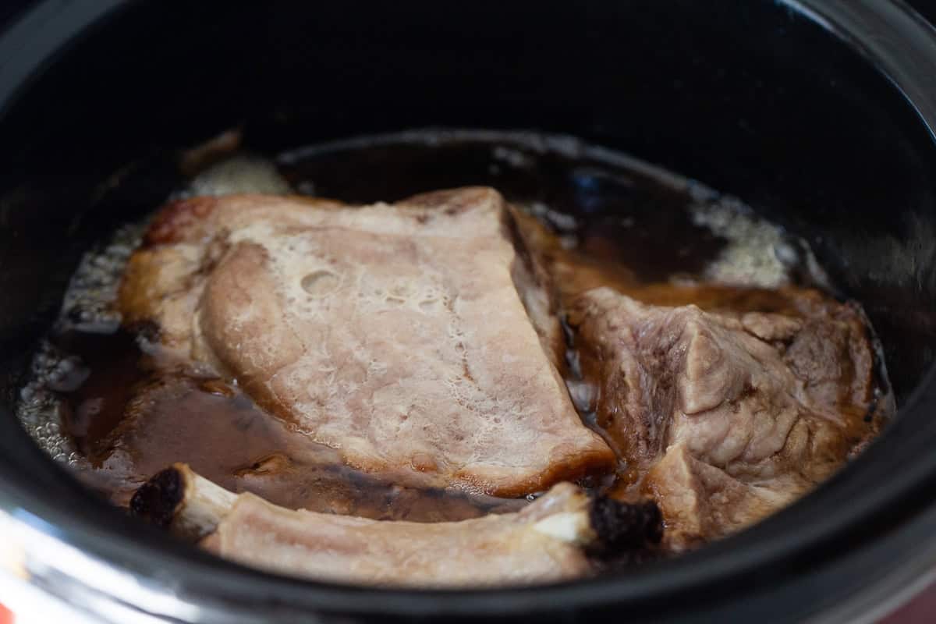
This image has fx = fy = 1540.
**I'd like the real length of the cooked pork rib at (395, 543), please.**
125 mm

